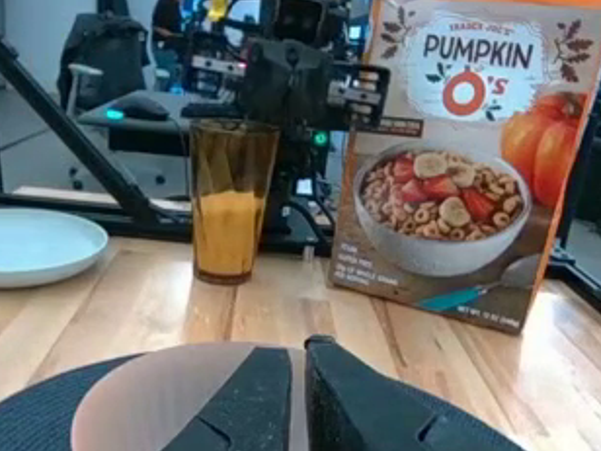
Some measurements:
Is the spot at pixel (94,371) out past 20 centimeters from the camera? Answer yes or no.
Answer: Yes
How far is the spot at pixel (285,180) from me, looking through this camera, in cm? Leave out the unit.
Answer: 73.6
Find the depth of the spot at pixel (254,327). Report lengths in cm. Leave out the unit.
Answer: 55.7
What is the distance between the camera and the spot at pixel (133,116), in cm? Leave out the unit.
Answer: 120.4
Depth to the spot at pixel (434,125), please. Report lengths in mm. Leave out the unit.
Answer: 602
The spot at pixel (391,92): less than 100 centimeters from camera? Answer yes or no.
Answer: Yes
